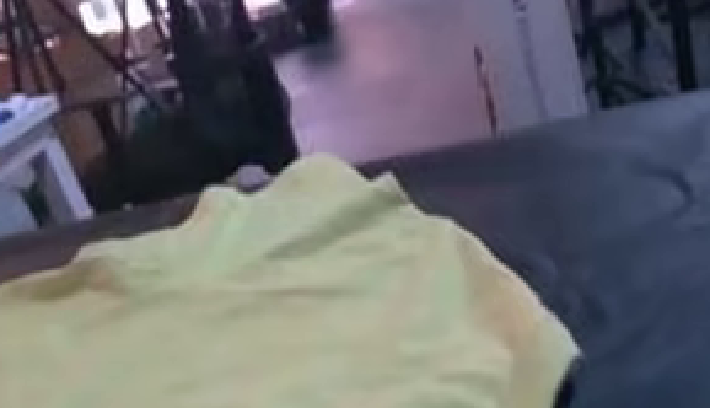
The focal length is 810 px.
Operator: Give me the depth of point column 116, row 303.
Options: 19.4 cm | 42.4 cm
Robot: 42.4 cm
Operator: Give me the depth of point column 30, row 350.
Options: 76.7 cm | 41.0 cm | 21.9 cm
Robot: 41.0 cm
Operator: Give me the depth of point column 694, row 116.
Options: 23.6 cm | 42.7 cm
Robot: 42.7 cm
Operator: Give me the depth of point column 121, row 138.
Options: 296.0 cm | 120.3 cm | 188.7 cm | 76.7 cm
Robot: 188.7 cm
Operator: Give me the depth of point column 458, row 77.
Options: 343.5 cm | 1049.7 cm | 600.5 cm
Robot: 343.5 cm
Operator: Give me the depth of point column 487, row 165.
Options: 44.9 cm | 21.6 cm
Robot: 44.9 cm
